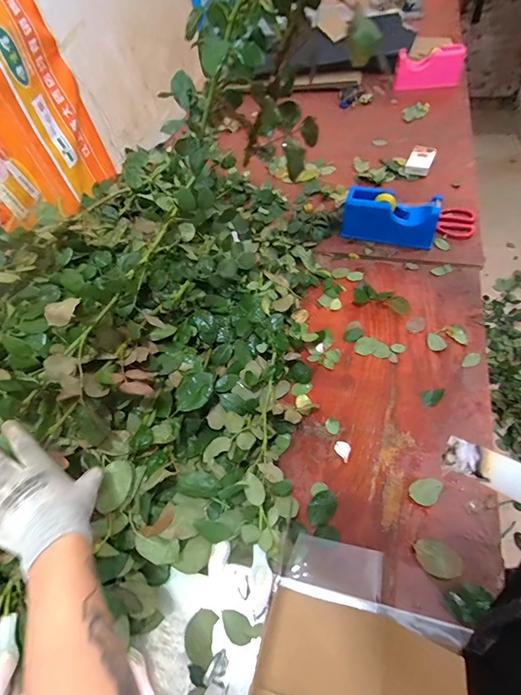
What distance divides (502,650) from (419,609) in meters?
0.21

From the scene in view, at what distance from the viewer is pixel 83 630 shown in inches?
10.85

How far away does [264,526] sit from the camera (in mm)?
530

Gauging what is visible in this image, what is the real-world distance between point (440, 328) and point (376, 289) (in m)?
0.15

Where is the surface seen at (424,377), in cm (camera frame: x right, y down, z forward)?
(29.7, 5.4, 69.4)

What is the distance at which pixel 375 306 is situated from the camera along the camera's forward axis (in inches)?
31.19

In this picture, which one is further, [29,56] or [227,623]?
[29,56]

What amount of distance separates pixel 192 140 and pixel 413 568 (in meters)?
0.66

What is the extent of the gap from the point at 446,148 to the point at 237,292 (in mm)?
730

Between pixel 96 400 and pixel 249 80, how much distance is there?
0.47m

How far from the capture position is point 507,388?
1513mm

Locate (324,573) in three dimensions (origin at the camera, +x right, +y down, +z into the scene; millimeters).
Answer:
(88, 309, 524)

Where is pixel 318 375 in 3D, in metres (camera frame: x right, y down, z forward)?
(0.107, 0.053, 0.711)

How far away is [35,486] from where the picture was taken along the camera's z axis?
0.40m

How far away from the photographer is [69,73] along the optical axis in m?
0.90

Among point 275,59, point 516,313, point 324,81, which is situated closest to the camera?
point 275,59

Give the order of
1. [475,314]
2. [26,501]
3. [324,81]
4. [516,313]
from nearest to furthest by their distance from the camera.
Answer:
[26,501] → [475,314] → [324,81] → [516,313]

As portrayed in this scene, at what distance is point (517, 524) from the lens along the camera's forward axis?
4.214ft

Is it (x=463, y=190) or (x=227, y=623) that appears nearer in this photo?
(x=227, y=623)

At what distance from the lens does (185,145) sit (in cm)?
53.5

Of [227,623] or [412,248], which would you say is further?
[412,248]

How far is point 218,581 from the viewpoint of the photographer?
0.52m

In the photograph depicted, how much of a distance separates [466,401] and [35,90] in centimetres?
106.0
